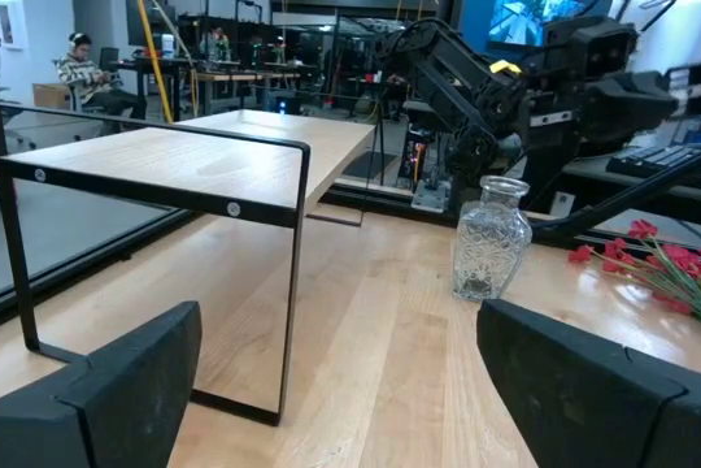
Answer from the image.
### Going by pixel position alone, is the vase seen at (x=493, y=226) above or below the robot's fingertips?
above

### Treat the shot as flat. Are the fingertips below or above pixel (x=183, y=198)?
below

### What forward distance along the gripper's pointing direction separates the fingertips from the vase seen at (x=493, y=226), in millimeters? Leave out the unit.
276

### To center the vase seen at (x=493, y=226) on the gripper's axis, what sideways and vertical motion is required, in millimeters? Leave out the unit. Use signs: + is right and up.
(173, -68)

